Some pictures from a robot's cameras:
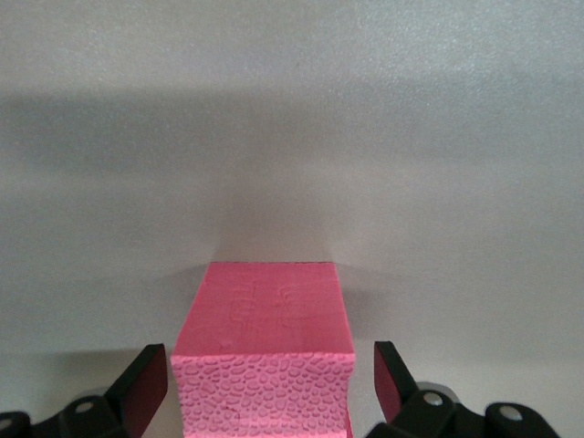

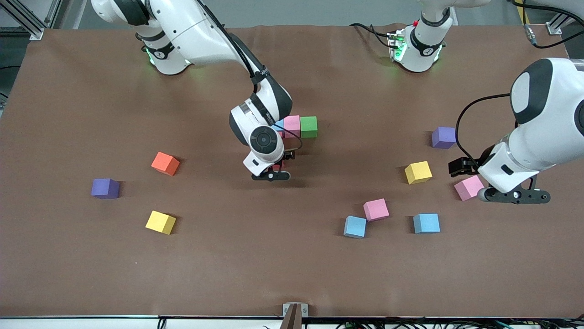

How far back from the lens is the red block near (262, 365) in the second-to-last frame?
I'd estimate 11.2 cm.

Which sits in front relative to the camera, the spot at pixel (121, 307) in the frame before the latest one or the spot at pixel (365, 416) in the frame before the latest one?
The spot at pixel (121, 307) in the frame before the latest one sits closer.

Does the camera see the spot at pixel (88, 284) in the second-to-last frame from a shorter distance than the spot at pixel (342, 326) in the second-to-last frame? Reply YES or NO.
NO

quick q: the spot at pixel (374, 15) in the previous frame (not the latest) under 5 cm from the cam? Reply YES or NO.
NO

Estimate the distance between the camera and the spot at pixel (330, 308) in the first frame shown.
About 13.3 cm.

